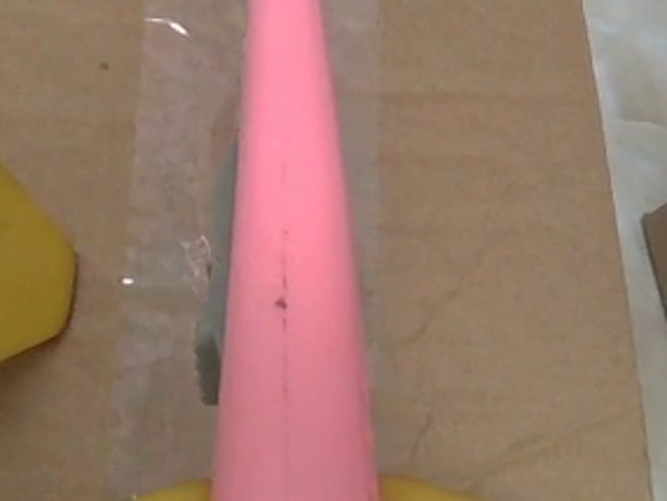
1. Please give distance of the point at [136, 136] from the point at [380, 249]. Answer in inches. No need to be exact. Just the number.
2
2. Would you say the point at [487, 76] is behind the point at [134, 335], depth-wise, from the camera's view?
yep
3. Could you estimate how far the point at [380, 249] is from the camera? Answer in inches. No need to be exact. Just the number.
6
4. How far off is the point at [583, 335] from whoever took this picture? Answer in inches. No need to be exact. Just the number.
6
5. Guess how far the point at [136, 136] is from the lens. Answer in inches. No need to be exact. Just the number.
6
